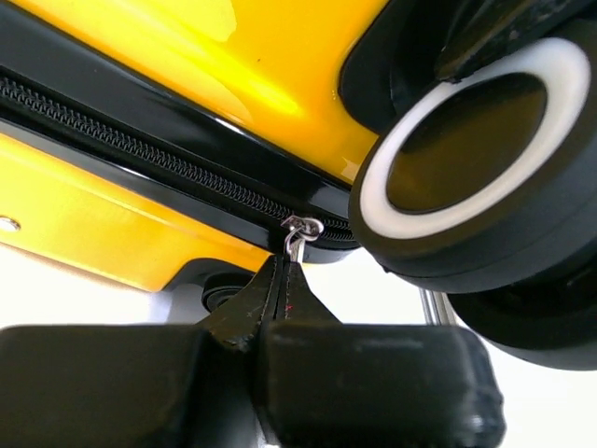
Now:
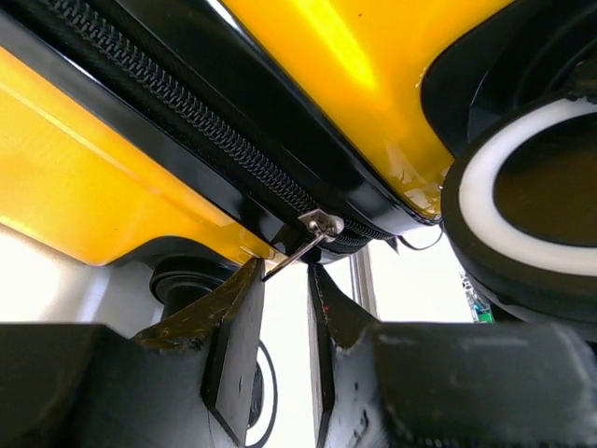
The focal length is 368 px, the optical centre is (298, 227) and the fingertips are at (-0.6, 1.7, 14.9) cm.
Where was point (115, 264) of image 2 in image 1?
[168, 288]
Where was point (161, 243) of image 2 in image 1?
[194, 265]
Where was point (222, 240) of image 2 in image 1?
[236, 255]
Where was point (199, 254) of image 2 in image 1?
[230, 270]
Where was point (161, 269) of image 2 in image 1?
[207, 287]
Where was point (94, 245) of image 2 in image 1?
[149, 276]
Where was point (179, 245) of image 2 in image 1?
[208, 264]
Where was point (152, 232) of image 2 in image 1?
[184, 258]
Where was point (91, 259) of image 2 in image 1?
[151, 287]
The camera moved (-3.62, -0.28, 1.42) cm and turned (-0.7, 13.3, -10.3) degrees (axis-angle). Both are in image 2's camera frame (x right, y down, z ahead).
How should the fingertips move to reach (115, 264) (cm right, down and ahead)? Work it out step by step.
Same point in image 1: (168, 288)
Lens distortion: small
With the camera's turn undone = (168, 288) rotated by (0.7, -13.3, 10.3) degrees = (52, 255)
Disparity in x = 52 − 115 = -63 px
Pixels from centre = 52 − 298 = -246 px
Depth = (focal length × move right − pixels from centre × move ahead) / disparity = (368 × (-3.62) − (-246) × 1.42) / (-63) = (-1332.16 − (-349.32)) / (-63) = -982.84 / (-63) = 15.6 cm
Right of the camera = (x − centre x) × depth / focal length = (115 − 298) × 15.6 / 368 = -7.8 cm
Down from the camera = (y − centre y) × depth / focal length = (264 − 227) × 15.6 / 368 = 1.6 cm
From the fingertips = (right, down, depth) − fingertips = (-7.8, 1.6, 15.6) − (-0.6, 1.7, 14.9) = (-7.2, -0.1, 0.7) cm
Would closing now pinch that exact spot? no
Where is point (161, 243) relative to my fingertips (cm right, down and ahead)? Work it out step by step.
Same point in image 1: (194, 265)
Lens distortion: small
With the camera's turn undone = (194, 265) rotated by (0.7, -13.3, 10.3) degrees = (88, 235)
Disparity in x = 88 − 161 = -73 px
Pixels from centre = 88 − 298 = -210 px
Depth = (focal length × move right − pixels from centre × move ahead) / disparity = (368 × (-3.62) − (-210) × 1.42) / (-73) = (-1332.16 − (-298.2)) / (-73) = -1033.96 / (-73) = 14.2 cm
Right of the camera = (x − centre x) × depth / focal length = (161 − 298) × 14.2 / 368 = -5.3 cm
Down from the camera = (y − centre y) × depth / focal length = (243 − 227) × 14.2 / 368 = 0.6 cm
From the fingertips = (right, down, depth) − fingertips = (-5.3, 0.6, 14.2) − (-0.6, 1.7, 14.9) = (-4.7, -1.1, -0.7) cm
Would closing now pinch that exact spot? maybe
